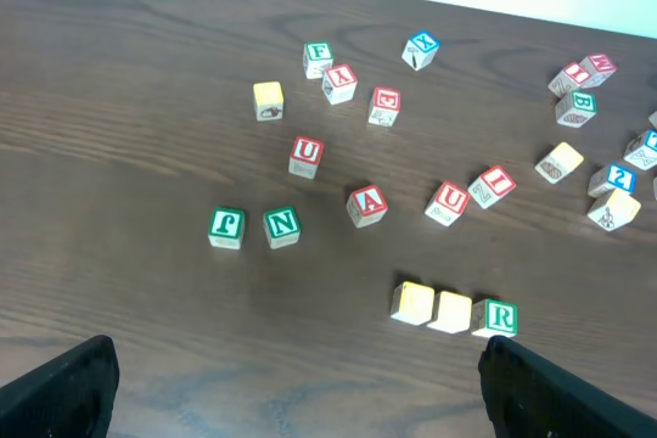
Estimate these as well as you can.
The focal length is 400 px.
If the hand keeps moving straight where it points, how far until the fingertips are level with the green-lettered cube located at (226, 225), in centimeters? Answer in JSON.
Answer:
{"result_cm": 26.5}
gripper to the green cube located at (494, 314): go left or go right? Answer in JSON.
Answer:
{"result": "right"}
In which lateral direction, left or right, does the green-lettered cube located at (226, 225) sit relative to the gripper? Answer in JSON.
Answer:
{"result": "left"}
